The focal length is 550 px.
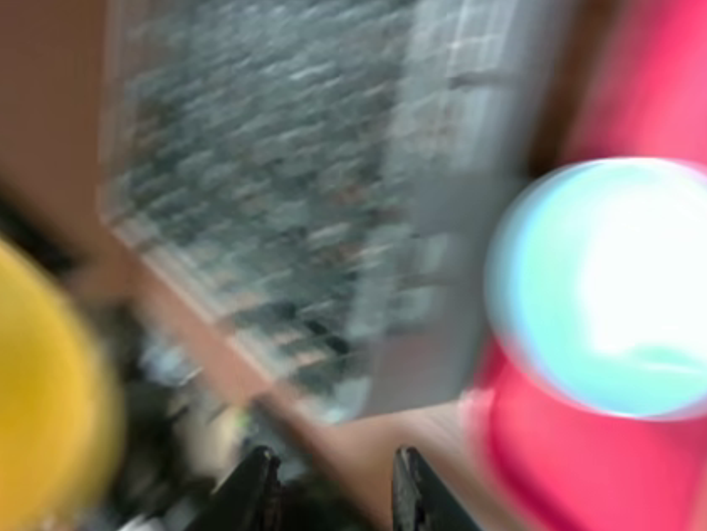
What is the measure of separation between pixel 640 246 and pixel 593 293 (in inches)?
1.27

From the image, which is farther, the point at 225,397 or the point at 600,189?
the point at 225,397

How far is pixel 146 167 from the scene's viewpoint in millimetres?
616

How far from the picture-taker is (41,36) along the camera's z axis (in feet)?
2.350

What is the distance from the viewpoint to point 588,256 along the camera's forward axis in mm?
289

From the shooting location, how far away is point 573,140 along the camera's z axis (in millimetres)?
318

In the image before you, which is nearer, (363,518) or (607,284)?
(607,284)

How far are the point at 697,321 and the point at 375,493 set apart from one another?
30.3cm

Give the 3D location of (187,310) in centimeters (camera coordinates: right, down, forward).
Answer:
(-22.7, 6.1, 73.3)

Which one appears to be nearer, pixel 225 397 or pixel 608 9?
pixel 608 9

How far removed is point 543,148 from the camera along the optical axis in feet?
1.095

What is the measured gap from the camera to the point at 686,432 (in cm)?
27.8

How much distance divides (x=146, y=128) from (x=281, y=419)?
0.357m

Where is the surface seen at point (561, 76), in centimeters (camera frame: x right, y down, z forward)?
(12.2, -11.0, 32.3)

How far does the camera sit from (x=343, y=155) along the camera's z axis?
449 millimetres

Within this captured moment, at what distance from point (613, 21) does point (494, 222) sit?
125 millimetres

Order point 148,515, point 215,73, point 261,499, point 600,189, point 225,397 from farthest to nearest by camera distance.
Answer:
point 225,397 → point 215,73 → point 148,515 → point 600,189 → point 261,499

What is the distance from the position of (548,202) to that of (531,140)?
0.073 m

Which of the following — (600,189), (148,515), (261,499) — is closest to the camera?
(261,499)

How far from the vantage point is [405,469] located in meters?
0.086

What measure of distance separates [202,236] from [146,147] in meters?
0.135

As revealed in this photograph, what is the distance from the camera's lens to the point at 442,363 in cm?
35.8

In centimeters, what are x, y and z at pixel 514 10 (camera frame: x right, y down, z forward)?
(8.2, -12.9, 28.0)
